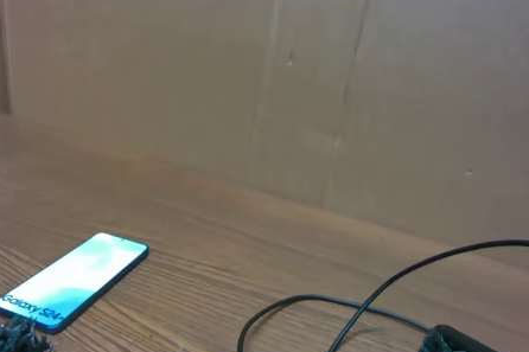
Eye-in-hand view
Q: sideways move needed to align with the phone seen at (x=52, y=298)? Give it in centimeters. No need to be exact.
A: Left by 18 centimeters
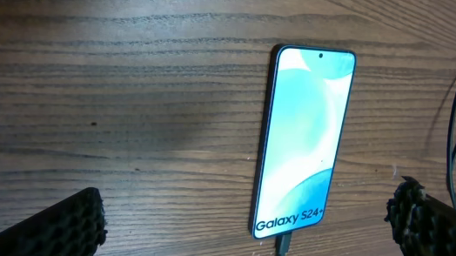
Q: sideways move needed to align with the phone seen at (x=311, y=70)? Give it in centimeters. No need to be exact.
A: Right by 5 centimeters
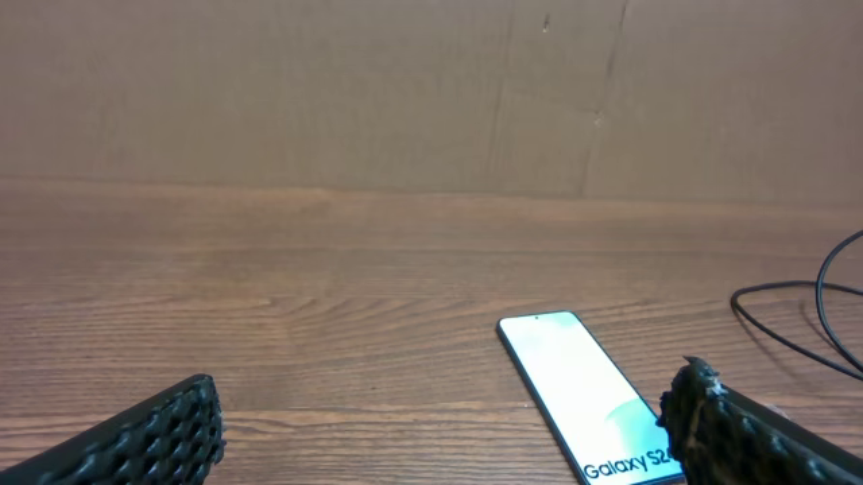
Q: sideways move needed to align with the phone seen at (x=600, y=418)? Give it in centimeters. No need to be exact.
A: Right by 11 centimeters
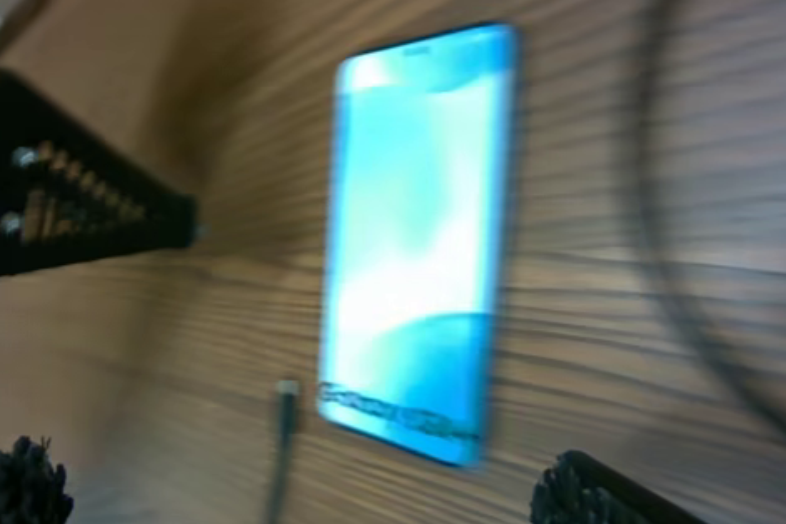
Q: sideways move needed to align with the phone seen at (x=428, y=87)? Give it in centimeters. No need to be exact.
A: Right by 4 centimeters
